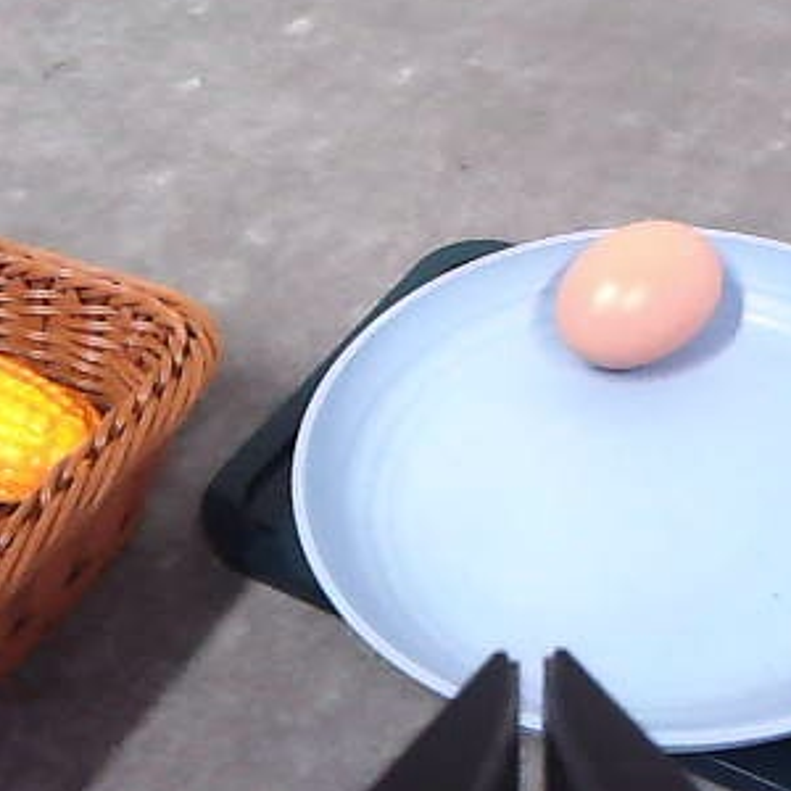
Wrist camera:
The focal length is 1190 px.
Prompt: If this photo were placed immediately to the left of another photo, would the plate located at (763, 523) be closer to the join than to this photo's outer edge?
Response: Yes.

Prompt: Which way must the camera pan, left or right, for the plate located at (763, 523) to arrive at the middle of the frame?
Response: Right.

